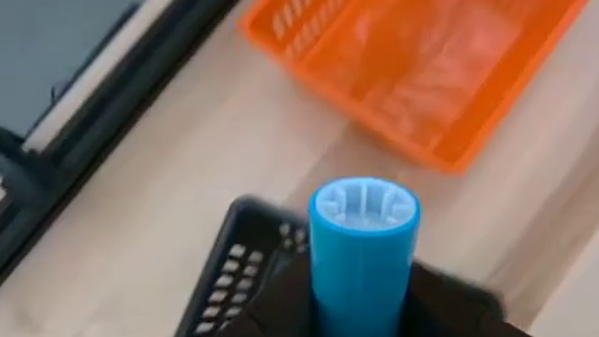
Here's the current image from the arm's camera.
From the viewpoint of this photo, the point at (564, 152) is 22.9 cm away.
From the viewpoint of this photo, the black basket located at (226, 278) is 19.8 cm away.
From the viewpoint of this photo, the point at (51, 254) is 24.4 cm away.
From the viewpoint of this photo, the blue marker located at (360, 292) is 7.4 cm away.
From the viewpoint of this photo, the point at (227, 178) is 24.5 cm away.
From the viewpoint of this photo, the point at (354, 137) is 24.4 cm away.
